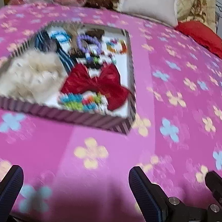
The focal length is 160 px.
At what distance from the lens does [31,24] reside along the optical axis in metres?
0.464

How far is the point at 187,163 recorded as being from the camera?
21.0 centimetres

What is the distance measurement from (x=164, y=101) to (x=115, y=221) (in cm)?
21.8

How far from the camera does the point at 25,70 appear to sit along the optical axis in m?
0.214

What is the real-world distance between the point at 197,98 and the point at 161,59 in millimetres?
151

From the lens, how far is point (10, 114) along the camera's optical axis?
19.9 cm

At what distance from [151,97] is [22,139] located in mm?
225

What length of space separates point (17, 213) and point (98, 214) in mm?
89

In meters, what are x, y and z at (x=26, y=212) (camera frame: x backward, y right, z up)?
(-0.123, -0.084, -0.106)

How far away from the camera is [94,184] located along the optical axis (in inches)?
6.44

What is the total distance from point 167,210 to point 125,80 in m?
0.252

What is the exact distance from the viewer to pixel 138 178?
10.2 centimetres

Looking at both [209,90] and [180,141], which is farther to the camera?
[209,90]

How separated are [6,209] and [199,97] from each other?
1.291ft

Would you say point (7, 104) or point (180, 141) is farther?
point (180, 141)

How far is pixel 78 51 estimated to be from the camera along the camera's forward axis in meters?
0.323

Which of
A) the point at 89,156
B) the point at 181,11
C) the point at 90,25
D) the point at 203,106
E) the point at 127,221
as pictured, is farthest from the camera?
the point at 181,11

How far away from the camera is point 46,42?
1.002 ft

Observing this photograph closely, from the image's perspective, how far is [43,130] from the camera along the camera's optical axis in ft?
0.640

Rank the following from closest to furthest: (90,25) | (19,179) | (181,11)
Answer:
(19,179) < (90,25) < (181,11)

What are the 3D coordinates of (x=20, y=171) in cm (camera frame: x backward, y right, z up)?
(-9.6, -6.4, -4.4)

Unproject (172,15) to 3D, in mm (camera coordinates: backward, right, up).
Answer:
(-877, 448, 639)

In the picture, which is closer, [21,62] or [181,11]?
[21,62]
